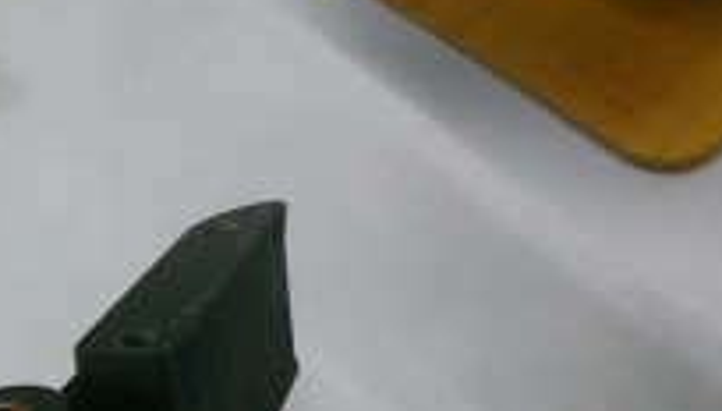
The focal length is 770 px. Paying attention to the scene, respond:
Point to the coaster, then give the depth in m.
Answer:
[645, 62], 0.145 m

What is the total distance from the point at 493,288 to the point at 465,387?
18 millimetres

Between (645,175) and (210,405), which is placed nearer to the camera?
(210,405)

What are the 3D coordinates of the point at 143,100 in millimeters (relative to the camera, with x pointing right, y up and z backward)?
(-47, 23, -180)

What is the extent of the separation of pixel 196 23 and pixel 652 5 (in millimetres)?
104

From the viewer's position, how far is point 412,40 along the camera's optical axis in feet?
0.547

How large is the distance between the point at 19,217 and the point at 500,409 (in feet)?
0.363

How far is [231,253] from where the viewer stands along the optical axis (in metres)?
0.086

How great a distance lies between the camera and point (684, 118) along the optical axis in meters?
0.138

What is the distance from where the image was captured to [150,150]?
0.173 m

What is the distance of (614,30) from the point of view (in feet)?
0.494

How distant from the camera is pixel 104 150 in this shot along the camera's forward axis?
0.177 metres

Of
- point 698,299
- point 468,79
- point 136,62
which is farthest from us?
point 136,62

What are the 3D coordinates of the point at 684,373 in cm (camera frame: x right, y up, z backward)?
(5.4, -2.8, -12.1)

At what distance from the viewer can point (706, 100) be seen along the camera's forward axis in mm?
138

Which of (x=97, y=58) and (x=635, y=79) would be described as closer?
(x=635, y=79)

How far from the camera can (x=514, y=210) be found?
143mm

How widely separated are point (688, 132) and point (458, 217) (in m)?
0.046
